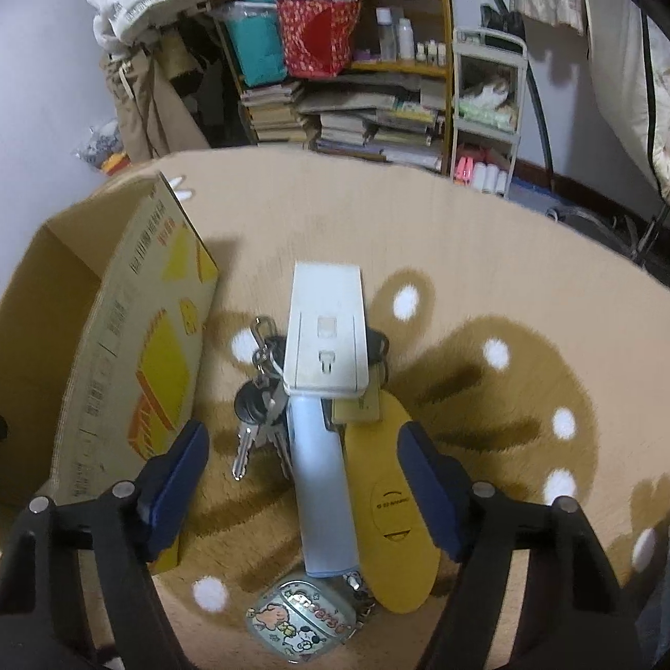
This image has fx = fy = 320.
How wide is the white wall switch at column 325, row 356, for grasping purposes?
4.7 cm
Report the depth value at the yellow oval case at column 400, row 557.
14.0 cm
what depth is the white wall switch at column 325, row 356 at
18.2 cm
